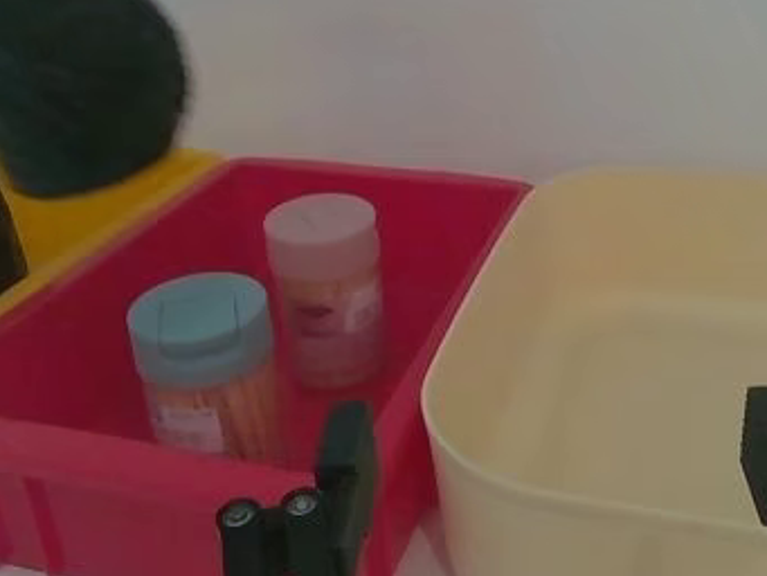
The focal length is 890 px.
The image puts the pale pink-lidded jar @ (325, 248) at a depth of 0.348 m.
The image puts the grey-blue lid at a depth of 0.294 m.
The breadth of the grey-blue lid is about 0.045 m.
A straight line from the pale pink-lidded jar @ (325, 248) to the grey-blue lid @ (199, 327) would be 0.067 m long.
